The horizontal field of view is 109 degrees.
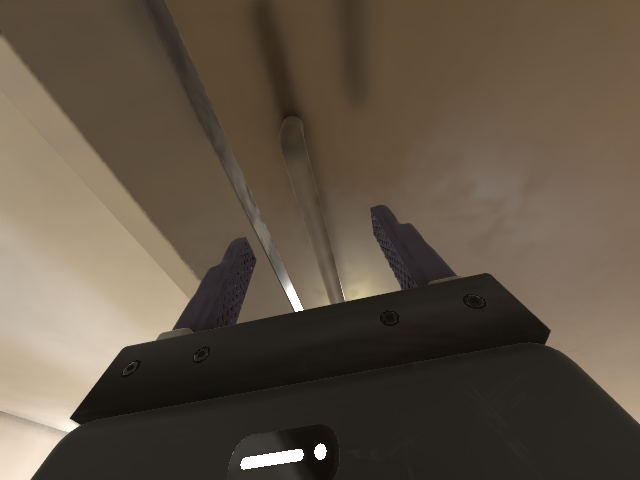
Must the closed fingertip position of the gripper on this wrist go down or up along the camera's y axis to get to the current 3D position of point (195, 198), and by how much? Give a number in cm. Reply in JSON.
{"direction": "up", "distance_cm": 2.8}

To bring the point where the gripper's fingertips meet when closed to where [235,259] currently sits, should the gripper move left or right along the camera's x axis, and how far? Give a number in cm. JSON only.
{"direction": "left", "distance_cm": 4.1}

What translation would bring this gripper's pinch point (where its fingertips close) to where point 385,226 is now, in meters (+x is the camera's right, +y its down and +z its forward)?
(0.041, -0.004, -0.032)

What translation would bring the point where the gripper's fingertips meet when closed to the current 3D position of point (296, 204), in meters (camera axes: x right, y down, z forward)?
(-0.013, -0.025, 0.032)

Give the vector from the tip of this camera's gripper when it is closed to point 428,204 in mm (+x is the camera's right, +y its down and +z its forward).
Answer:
(97, -26, 40)

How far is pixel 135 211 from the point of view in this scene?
17.9 cm

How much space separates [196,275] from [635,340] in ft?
2.155

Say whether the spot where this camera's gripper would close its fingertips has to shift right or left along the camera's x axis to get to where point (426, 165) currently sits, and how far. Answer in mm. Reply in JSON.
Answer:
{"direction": "right", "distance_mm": 86}

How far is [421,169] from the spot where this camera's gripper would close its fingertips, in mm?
99

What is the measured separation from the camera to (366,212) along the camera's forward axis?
19.3 cm

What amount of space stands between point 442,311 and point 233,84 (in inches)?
6.18

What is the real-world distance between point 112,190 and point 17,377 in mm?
1227

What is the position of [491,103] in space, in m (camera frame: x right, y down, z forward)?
(0.112, -0.089, 0.150)

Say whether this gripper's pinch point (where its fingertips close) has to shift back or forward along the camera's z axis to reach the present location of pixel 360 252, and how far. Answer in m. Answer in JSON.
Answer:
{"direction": "forward", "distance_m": 0.067}

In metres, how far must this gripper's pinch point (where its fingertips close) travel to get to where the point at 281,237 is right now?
0.057

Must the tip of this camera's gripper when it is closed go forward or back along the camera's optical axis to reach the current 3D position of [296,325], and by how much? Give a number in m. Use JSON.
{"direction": "back", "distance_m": 0.090}

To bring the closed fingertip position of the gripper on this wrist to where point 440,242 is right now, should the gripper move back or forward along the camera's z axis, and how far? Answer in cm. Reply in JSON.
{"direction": "forward", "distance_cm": 6.6}

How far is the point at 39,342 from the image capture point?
69.6 cm

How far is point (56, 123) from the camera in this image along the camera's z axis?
0.462 ft

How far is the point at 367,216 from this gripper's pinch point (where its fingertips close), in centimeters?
6.6
